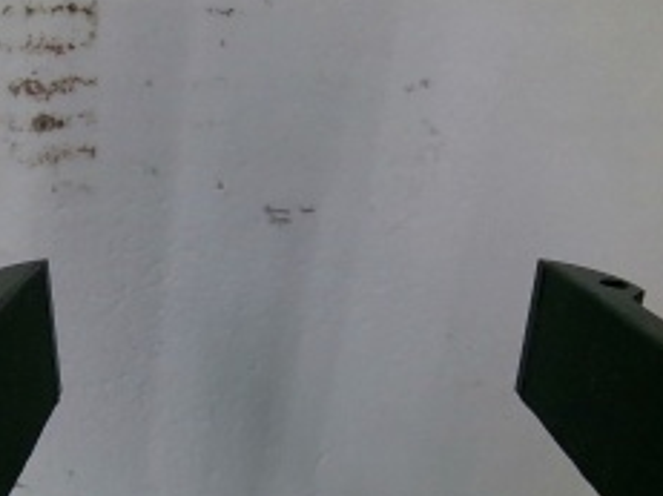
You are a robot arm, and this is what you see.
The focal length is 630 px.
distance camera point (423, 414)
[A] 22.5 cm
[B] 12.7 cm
[A]

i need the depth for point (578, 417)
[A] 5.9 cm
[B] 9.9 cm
[B]

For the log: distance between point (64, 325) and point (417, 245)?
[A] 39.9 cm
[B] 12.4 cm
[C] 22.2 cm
[B]

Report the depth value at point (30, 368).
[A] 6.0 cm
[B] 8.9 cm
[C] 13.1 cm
[B]

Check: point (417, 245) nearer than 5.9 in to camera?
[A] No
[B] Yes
[A]

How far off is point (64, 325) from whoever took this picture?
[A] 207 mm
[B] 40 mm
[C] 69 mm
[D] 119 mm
[A]

